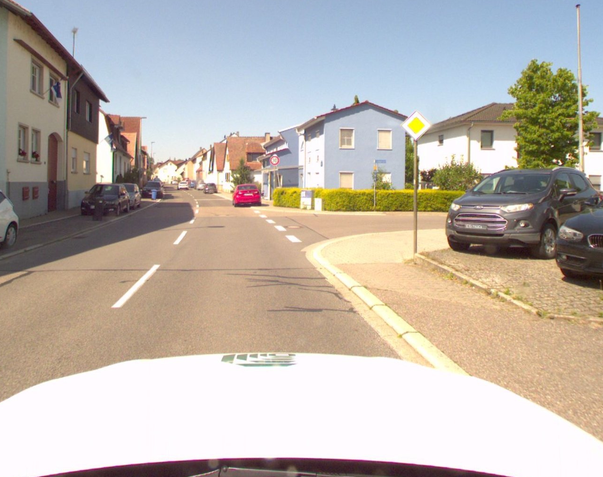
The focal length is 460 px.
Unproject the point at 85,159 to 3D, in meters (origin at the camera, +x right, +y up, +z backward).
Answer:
(-13.92, 4.98, -27.51)

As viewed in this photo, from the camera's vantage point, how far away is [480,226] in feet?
27.5

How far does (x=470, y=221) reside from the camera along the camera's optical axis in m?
8.69

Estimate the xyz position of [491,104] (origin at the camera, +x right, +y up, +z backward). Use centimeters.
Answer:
(1423, 1021, -3574)

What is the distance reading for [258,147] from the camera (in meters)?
61.2

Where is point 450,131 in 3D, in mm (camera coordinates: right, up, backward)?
(10510, 7763, -33713)

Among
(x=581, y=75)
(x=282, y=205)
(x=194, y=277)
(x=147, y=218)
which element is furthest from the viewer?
(x=282, y=205)

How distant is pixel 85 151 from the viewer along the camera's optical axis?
2673 cm

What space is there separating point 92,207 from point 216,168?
5726 cm

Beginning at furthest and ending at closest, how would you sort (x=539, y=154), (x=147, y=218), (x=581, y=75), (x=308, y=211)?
(x=308, y=211)
(x=147, y=218)
(x=539, y=154)
(x=581, y=75)

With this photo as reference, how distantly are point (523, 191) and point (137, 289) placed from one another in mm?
8107

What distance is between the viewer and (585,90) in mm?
15500

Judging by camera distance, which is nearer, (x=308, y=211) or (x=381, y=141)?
(x=308, y=211)

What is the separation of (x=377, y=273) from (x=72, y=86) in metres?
20.6

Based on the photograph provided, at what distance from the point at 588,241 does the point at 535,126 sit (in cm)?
1133

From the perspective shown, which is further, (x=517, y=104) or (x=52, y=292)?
(x=517, y=104)

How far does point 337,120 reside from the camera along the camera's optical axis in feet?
95.2

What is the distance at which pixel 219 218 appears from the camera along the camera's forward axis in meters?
19.8

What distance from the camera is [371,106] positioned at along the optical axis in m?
29.4

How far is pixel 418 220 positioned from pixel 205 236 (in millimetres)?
10279

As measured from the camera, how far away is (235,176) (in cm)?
5956

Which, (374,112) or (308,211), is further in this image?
(374,112)

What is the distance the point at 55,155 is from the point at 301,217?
12497mm
